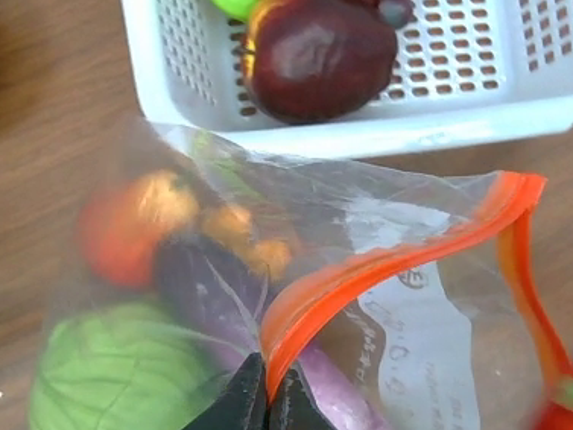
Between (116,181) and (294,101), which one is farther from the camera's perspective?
(116,181)

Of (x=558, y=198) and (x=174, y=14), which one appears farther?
(x=558, y=198)

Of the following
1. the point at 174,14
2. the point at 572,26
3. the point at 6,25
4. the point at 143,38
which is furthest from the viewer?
the point at 6,25

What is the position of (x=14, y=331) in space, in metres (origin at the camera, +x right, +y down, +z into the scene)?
(-0.164, 0.071, 0.357)

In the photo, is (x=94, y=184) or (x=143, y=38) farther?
(x=94, y=184)

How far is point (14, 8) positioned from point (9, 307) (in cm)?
18.4

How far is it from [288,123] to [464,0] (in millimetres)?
155

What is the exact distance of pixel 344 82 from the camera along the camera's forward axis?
31.7 centimetres

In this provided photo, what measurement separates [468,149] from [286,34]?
5.91 inches

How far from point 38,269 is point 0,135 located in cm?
8.5

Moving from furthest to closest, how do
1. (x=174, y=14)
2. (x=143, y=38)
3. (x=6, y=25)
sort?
(x=6, y=25), (x=174, y=14), (x=143, y=38)

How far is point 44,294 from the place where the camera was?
1.184ft

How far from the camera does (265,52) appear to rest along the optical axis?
0.317m

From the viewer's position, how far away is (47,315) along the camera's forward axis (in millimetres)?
357

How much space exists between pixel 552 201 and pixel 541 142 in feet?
0.132

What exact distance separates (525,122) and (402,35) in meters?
0.131

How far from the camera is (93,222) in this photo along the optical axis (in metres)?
0.366

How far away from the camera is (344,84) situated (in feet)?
1.042

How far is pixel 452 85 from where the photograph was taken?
38.6cm

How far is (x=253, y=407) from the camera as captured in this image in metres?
0.105

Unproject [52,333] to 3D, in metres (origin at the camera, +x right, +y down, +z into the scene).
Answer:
(-0.141, 0.071, 0.355)

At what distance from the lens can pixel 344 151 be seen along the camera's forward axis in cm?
27.7

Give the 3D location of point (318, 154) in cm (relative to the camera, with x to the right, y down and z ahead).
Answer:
(1.5, -2.7, 27.6)
